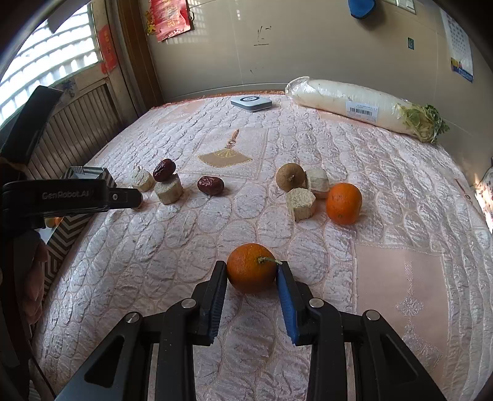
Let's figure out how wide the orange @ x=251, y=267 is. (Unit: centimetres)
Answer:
about 3.0 cm
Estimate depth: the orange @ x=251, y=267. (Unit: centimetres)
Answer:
about 10.7 cm
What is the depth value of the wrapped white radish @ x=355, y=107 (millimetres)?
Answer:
about 249 mm
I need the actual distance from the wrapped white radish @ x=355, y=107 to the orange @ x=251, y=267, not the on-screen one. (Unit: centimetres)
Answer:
about 32.3 cm
